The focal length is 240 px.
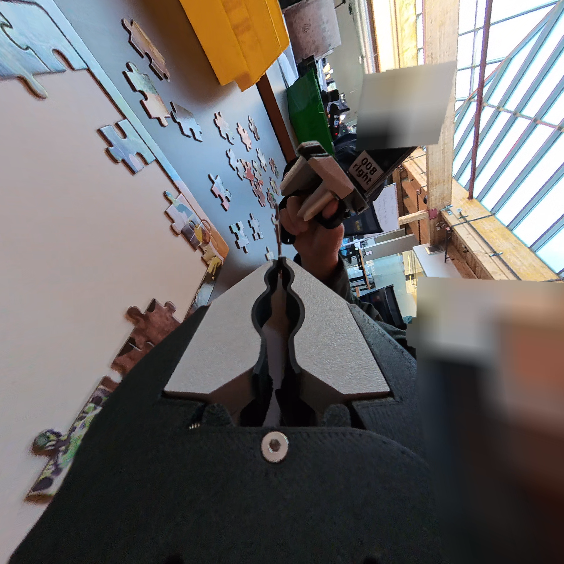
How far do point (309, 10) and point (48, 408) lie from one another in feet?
5.30

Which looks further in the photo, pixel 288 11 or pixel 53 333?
pixel 288 11

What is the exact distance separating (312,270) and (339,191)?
0.567ft

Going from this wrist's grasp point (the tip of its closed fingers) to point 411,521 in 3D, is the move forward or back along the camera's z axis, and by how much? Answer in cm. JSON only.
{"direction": "back", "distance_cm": 11.2}

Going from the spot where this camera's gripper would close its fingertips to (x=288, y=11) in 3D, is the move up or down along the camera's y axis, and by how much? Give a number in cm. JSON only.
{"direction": "up", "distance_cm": 118.5}

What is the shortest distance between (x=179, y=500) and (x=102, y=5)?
31.7 cm

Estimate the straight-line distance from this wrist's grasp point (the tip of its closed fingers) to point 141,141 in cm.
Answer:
15.2

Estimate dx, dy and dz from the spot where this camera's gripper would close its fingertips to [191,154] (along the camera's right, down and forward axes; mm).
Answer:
(-95, -121, 99)

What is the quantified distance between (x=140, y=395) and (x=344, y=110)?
153.4 centimetres

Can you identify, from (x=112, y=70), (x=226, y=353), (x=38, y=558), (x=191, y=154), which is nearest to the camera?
(x=38, y=558)

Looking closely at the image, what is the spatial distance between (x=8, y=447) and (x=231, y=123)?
1.363 ft

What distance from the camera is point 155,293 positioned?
16.9cm

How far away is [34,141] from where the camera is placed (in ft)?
0.40

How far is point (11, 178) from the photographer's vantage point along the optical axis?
0.363ft

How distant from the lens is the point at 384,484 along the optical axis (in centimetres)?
4.5

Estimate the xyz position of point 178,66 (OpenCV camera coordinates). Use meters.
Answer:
(-0.116, -0.242, 0.266)

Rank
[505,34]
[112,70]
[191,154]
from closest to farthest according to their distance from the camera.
[112,70] < [191,154] < [505,34]

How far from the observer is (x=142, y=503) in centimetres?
4.3

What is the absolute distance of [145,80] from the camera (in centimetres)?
20.9

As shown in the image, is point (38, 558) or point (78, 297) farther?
point (78, 297)

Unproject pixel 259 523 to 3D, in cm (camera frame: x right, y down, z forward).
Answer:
(-0.4, 4.1, 4.0)

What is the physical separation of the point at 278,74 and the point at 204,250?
2.710 feet

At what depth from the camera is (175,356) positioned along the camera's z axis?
0.07m

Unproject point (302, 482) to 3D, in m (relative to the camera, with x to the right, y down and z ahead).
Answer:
(0.004, 0.038, 0.045)

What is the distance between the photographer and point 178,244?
0.20 m

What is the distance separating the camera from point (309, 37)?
1.14 m

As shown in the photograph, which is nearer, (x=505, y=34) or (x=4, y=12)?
(x=4, y=12)
